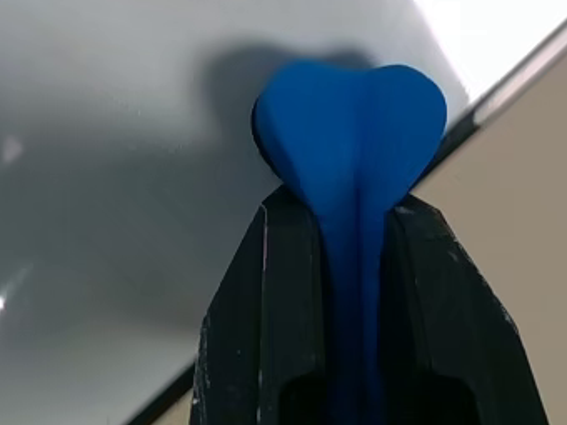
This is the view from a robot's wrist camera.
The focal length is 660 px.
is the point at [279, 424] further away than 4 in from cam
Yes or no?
No

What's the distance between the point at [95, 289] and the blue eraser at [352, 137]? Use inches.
2.3 in

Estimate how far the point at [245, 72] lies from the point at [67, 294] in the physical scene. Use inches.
2.2 in

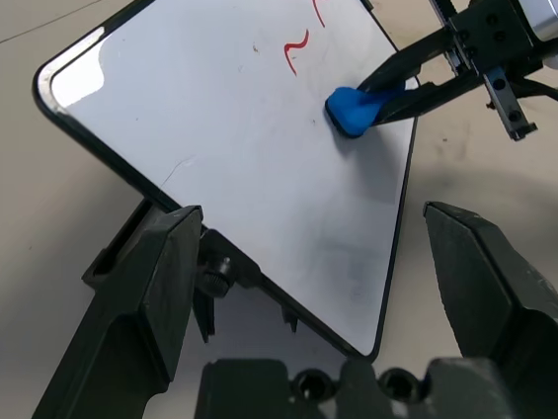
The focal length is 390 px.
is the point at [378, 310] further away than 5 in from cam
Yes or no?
Yes

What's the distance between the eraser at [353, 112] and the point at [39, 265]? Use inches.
7.9 in

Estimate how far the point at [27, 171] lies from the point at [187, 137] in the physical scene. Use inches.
6.2 in

